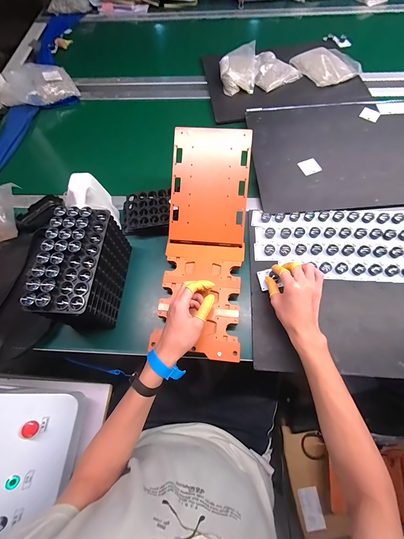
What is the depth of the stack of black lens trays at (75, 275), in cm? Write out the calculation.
Endpoints: (100, 209), (75, 329)
Physical size ~ 23.5 cm
Size in the image = sqrt((100 - 75)**2 + (329 - 209)**2) = 123 px
Focal length ~ 240 px
Depth = focal length * physical size / size in the image = 240 * 23.5 / 123 = 45.9 cm
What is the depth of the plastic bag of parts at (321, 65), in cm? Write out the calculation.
Endpoints: (289, 60), (361, 72)
Physical size ~ 23.4 cm
Size in the image = sqrt((361 - 289)**2 + (72 - 60)**2) = 73 px
Depth = focal length * physical size / size in the image = 240 * 23.4 / 73 = 76.9 cm
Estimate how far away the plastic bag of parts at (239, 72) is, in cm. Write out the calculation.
Endpoints: (251, 41), (251, 94)
Physical size ~ 16.9 cm
Size in the image = 94 - 41 = 53 px
Depth = focal length * physical size / size in the image = 240 * 16.9 / 53 = 76.5 cm
